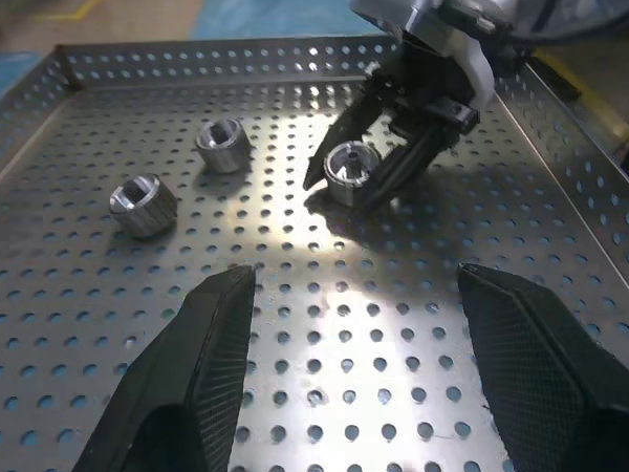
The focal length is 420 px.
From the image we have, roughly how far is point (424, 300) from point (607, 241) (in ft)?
0.357

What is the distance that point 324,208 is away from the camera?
25.4 cm

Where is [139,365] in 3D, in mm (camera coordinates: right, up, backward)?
(-28, -21, -66)

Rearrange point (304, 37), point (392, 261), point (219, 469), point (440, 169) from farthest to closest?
point (304, 37)
point (440, 169)
point (392, 261)
point (219, 469)

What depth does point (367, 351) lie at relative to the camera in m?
0.183

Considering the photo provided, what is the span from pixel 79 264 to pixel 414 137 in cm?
20.2

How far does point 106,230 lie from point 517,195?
9.98 inches

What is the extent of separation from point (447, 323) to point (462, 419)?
0.044 metres

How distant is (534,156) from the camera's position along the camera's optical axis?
281 mm

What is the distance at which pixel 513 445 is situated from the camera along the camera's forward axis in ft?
0.248

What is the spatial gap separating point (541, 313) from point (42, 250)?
26.1 centimetres

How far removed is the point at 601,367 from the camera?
2.41 inches

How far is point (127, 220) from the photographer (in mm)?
235

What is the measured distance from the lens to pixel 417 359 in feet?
0.588

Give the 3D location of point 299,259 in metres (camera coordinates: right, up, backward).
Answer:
(-0.008, -0.013, -0.225)

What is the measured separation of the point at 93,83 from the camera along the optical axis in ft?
1.287

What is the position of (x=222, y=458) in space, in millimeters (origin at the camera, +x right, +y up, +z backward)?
(-16, -40, -71)

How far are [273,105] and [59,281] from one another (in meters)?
0.212

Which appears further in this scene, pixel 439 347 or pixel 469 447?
pixel 439 347

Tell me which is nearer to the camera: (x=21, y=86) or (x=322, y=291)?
(x=322, y=291)

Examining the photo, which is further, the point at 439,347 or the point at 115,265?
the point at 115,265

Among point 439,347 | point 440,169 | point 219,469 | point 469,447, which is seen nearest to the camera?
point 219,469

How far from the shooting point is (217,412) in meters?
0.069
